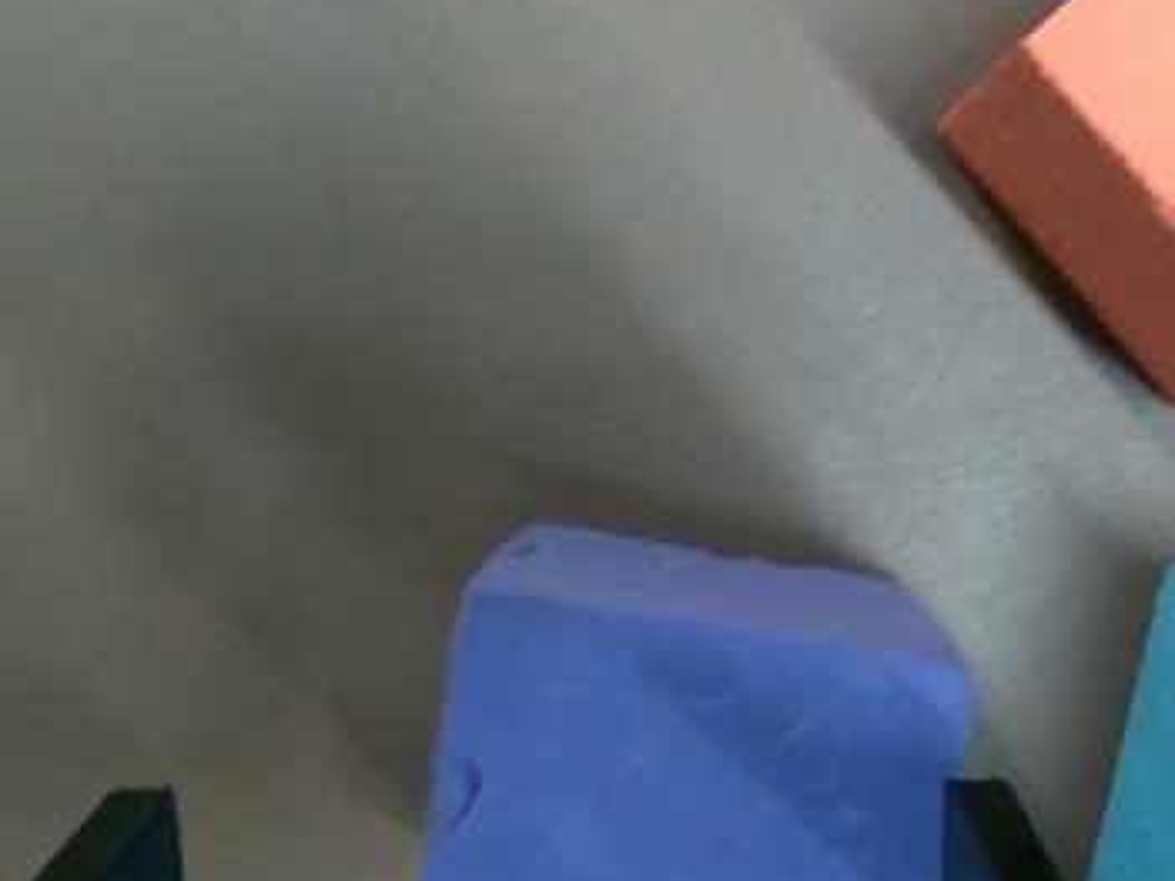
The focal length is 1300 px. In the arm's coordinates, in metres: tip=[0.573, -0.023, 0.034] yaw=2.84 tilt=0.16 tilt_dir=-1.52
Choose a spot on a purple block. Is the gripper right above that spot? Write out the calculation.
Purple block: pixel (694, 815)
Going straight down, the gripper lands at: (565, 805)
Gap right in the image: about 0.016 m
Gap up in the image: about 0.005 m
Image right, in the arm's axes = (cos(yaw), sin(yaw)) = (cos(2.84), sin(2.84)) = (-0.955, 0.297)
Image up, in the arm's axes = (-sin(yaw), cos(yaw)) = (-0.297, -0.955)
Move = gap right * image right + gap up * image up = 0.016 * (-0.955, 0.297) + 0.005 * (-0.297, -0.955) = (-0.017, 0.000) m
New position = tip + move = (0.573, -0.023) + (-0.017, 0.000) = (0.556, -0.023) m
Length of the move = sqrt((-0.017)^2 + 0.000^2) = 0.017 m
Lined up (within 0.02 m)? 0.017 < 0.02, so yes
